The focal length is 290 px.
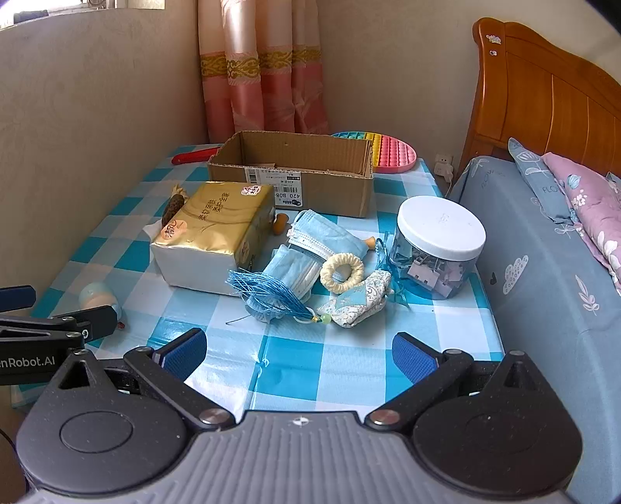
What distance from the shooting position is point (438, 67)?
0.89m

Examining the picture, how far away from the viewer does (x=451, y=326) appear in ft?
0.86

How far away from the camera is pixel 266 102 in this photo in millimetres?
672

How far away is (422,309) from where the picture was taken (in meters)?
0.28

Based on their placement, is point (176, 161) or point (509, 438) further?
point (176, 161)

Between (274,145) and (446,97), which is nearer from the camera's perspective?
(274,145)

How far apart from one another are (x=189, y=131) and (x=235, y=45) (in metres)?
0.26

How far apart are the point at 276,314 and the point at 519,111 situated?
1221mm

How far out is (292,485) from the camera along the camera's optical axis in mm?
38

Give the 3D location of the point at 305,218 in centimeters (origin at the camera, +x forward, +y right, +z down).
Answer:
(32.7, 0.4, -5.6)

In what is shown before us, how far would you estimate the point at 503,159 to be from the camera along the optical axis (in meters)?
0.92

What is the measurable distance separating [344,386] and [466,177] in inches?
43.39

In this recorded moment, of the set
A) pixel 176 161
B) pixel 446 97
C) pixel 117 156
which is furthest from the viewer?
pixel 446 97

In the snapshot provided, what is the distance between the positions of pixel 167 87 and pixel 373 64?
0.86 metres

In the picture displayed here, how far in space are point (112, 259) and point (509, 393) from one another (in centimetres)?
42.2

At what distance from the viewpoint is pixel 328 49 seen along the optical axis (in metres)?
0.93

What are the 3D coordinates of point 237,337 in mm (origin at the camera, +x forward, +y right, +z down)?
(258, -60, 65)

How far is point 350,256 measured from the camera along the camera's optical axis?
0.29 m

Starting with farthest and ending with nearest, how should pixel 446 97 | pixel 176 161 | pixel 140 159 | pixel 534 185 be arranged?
pixel 446 97 → pixel 534 185 → pixel 176 161 → pixel 140 159

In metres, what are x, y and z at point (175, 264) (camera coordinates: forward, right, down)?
(0.274, -0.129, -0.002)

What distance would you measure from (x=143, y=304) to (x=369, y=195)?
1.006ft

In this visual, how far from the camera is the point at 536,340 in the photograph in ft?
1.64

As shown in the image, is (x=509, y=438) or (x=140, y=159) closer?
(x=509, y=438)
